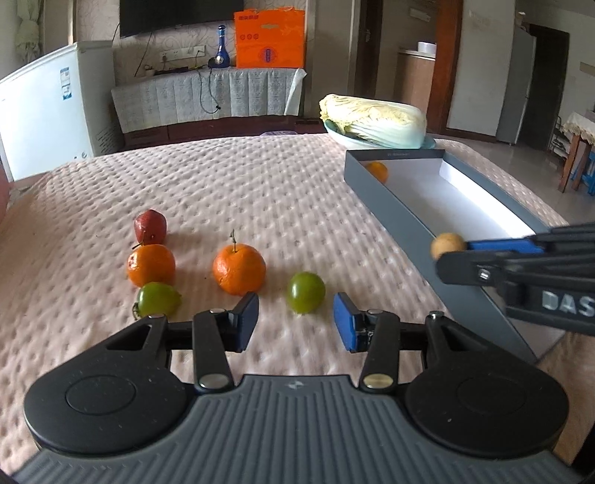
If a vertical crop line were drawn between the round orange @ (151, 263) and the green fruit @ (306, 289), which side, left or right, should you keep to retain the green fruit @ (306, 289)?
Right
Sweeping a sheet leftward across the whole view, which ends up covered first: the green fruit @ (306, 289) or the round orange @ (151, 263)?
The green fruit
